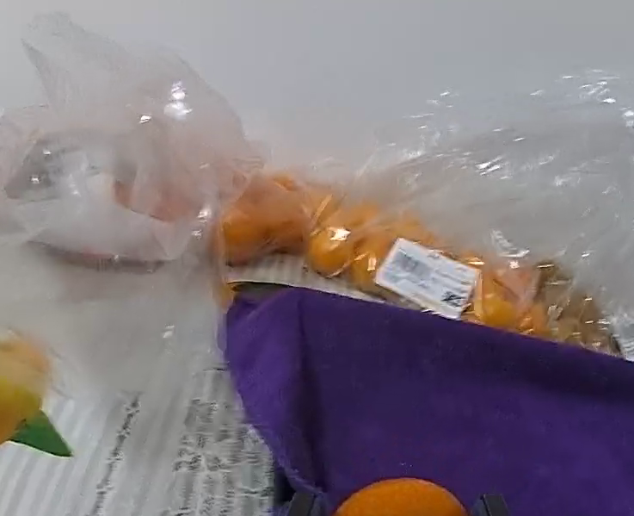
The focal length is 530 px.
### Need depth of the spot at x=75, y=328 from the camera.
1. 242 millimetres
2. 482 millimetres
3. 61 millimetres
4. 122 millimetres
1. 242 millimetres

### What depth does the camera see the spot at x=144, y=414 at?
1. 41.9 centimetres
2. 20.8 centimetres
2. 20.8 centimetres

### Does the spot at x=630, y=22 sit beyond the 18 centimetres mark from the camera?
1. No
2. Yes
2. Yes

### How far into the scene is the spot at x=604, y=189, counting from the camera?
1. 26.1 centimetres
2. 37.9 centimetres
2. 37.9 centimetres

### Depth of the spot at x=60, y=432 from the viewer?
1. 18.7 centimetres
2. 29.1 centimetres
1. 18.7 centimetres

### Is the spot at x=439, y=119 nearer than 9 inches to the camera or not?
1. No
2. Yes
1. No

